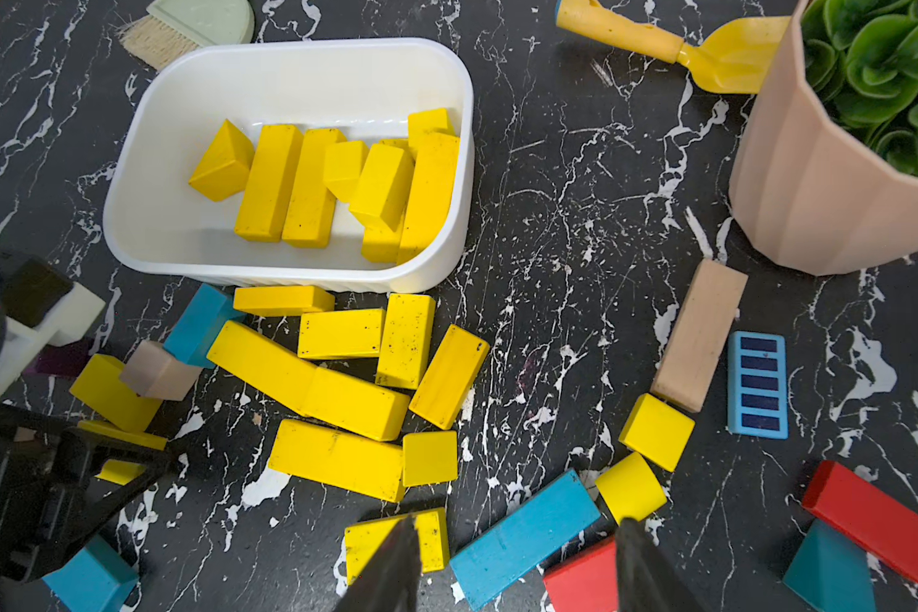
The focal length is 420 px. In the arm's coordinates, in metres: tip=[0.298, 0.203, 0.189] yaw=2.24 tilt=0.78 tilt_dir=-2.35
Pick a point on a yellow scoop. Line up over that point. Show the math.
Yellow scoop: at (727, 65)
Spot straight below the gripper: (553, 481)
Offset right in the picture ≈ 0.137 m
Offset up in the picture ≈ 0.276 m
Picture right, in the arm's axes = (cos(yaw), sin(yaw)) = (cos(2.24), sin(2.24)) = (-0.620, 0.784)
Picture up, in the arm's axes = (-sin(yaw), cos(yaw)) = (-0.784, -0.620)
Move = offset right × picture right + offset up × picture up = 0.137 × (-0.620, 0.784) + 0.276 × (-0.784, -0.620) = (-0.301, -0.064) m
Goal = tip + move = (0.298, 0.203) + (-0.301, -0.064) = (-0.003, 0.139) m
Distance to move = √((-0.301)² + (-0.064)²) = 0.308 m
Already lined up (within 0.02 m)? 0.308 ≥ 0.02, so no
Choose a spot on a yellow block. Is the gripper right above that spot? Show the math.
Yellow block: at (279, 148)
Spot straight below the gripper: (553, 481)
Offset right in the picture ≈ -0.214 m
Offset up in the picture ≈ 0.229 m
Picture right, in the arm's axes = (cos(yaw), sin(yaw)) = (cos(2.24), sin(2.24)) = (-0.620, 0.784)
Picture up, in the arm's axes = (-sin(yaw), cos(yaw)) = (-0.784, -0.620)
Move = offset right × picture right + offset up × picture up = -0.214 × (-0.620, 0.784) + 0.229 × (-0.784, -0.620) = (-0.047, -0.310) m
Goal = tip + move = (0.298, 0.203) + (-0.047, -0.310) = (0.251, -0.107) m
Distance to move = √((-0.047)² + (-0.310)²) = 0.314 m
Lined up (within 0.02 m)? 0.314 ≥ 0.02, so no
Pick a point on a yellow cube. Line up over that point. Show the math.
Yellow cube: at (657, 430)
Spot straight below the gripper: (553, 481)
Offset right in the picture ≈ 0.060 m
Offset up in the picture ≈ 0.028 m
Picture right, in the arm's axes = (cos(yaw), sin(yaw)) = (cos(2.24), sin(2.24)) = (-0.620, 0.784)
Picture up, in the arm's axes = (-sin(yaw), cos(yaw)) = (-0.784, -0.620)
Move = offset right × picture right + offset up × picture up = 0.060 × (-0.620, 0.784) + 0.028 × (-0.784, -0.620) = (-0.059, 0.030) m
Goal = tip + move = (0.298, 0.203) + (-0.059, 0.030) = (0.239, 0.233) m
Distance to move = √((-0.059)² + 0.030²) = 0.066 m
Already lined up (within 0.02 m)? 0.066 ≥ 0.02, so no
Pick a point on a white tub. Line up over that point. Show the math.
White tub: at (357, 84)
Spot straight below the gripper: (553, 481)
Offset right in the picture ≈ -0.142 m
Offset up in the picture ≈ 0.263 m
Picture right, in the arm's axes = (cos(yaw), sin(yaw)) = (cos(2.24), sin(2.24)) = (-0.620, 0.784)
Picture up, in the arm's axes = (-sin(yaw), cos(yaw)) = (-0.784, -0.620)
Move = offset right × picture right + offset up × picture up = -0.142 × (-0.620, 0.784) + 0.263 × (-0.784, -0.620) = (-0.118, -0.274) m
Goal = tip + move = (0.298, 0.203) + (-0.118, -0.274) = (0.180, -0.071) m
Distance to move = √((-0.118)² + (-0.274)²) = 0.298 m
Already lined up (within 0.02 m)? 0.298 ≥ 0.02, so no
